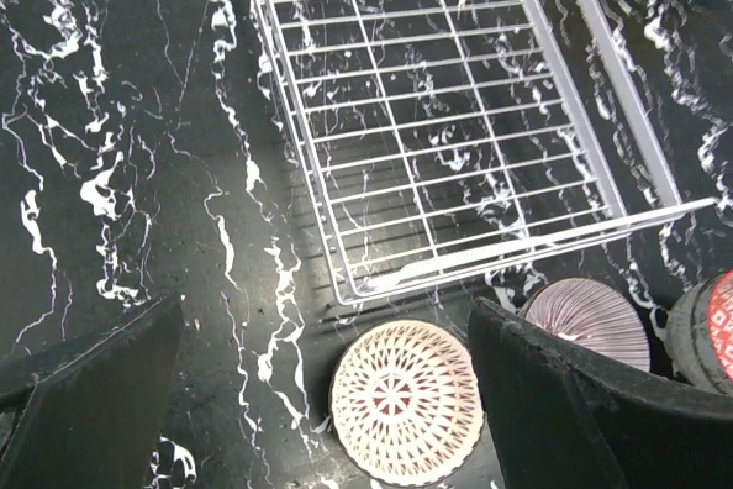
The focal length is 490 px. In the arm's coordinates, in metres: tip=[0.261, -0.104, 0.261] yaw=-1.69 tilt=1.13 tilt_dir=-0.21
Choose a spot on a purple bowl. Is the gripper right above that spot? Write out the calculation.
Purple bowl: pixel (588, 320)
Going straight down, the gripper lands at: (268, 341)
Offset right in the image ≈ 0.268 m
Offset up in the image ≈ 0.020 m
Image right, in the arm's axes = (cos(yaw), sin(yaw)) = (cos(-1.69), sin(-1.69)) = (-0.119, -0.993)
Image up, in the arm's axes = (-sin(yaw), cos(yaw)) = (0.993, -0.119)
Move = offset right × image right + offset up × image up = 0.268 × (-0.119, -0.993) + 0.020 × (0.993, -0.119) = (-0.012, -0.269) m
New position = tip + move = (0.261, -0.104) + (-0.012, -0.269) = (0.249, -0.373) m
Length of the move = √((-0.012)² + (-0.269)²) = 0.269 m
Lined up (within 0.02 m)? 0.269 ≥ 0.02, so no
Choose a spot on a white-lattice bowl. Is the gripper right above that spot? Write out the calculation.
White-lattice bowl: pixel (409, 401)
Going straight down, the gripper lands at: (268, 341)
Offset right in the image ≈ 0.111 m
Offset up in the image ≈ -0.045 m
Image right, in the arm's axes = (cos(yaw), sin(yaw)) = (cos(-1.69), sin(-1.69)) = (-0.119, -0.993)
Image up, in the arm's axes = (-sin(yaw), cos(yaw)) = (0.993, -0.119)
Move = offset right × image right + offset up × image up = 0.111 × (-0.119, -0.993) + (-0.045) × (0.993, -0.119) = (-0.058, -0.105) m
New position = tip + move = (0.261, -0.104) + (-0.058, -0.105) = (0.203, -0.209) m
Length of the move = √((-0.058)² + (-0.105)²) = 0.120 m
Lined up (within 0.02 m)? 0.120 ≥ 0.02, so no
